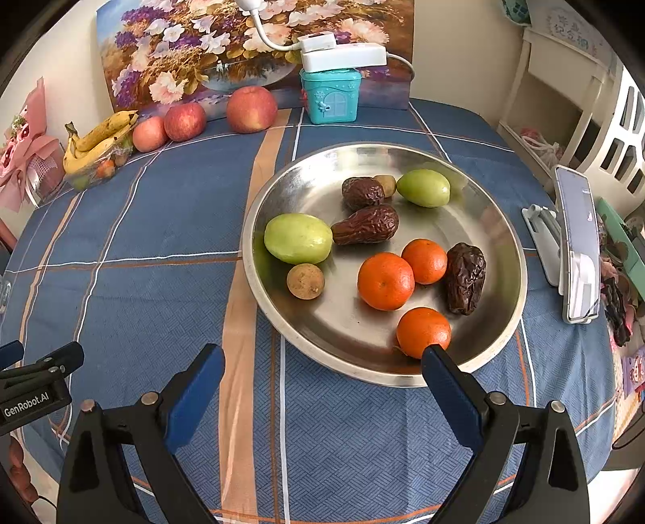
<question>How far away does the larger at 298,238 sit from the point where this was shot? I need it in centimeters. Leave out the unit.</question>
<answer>16.7</answer>
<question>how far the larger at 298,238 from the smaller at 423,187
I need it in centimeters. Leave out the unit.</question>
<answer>12.1</answer>
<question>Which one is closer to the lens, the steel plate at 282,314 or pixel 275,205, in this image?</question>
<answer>steel plate at 282,314</answer>
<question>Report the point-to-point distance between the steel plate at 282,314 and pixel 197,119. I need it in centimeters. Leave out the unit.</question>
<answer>35.4</answer>
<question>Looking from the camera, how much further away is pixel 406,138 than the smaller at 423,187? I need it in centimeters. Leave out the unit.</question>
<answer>8.9</answer>
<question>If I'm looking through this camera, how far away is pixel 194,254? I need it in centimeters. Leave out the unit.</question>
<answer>20.1</answer>
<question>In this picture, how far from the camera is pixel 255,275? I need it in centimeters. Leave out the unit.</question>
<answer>15.3</answer>
